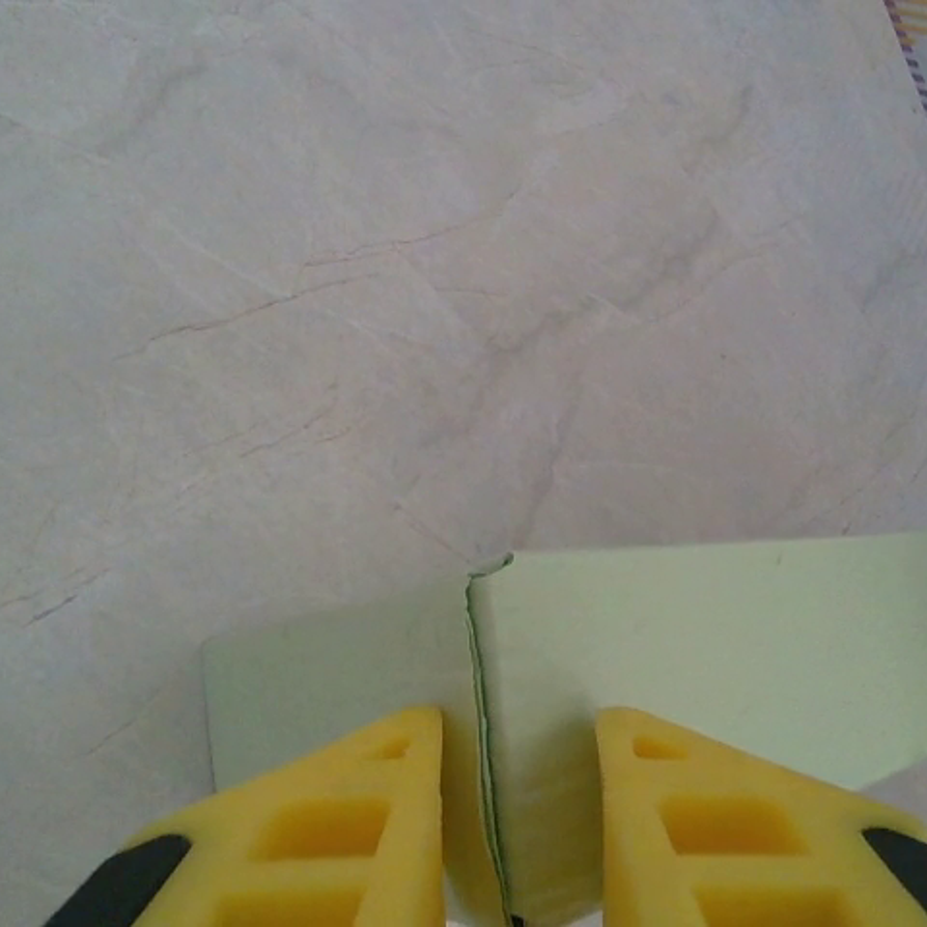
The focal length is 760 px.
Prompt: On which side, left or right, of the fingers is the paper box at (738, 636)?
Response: right

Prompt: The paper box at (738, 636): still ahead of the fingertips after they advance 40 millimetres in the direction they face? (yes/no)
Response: no

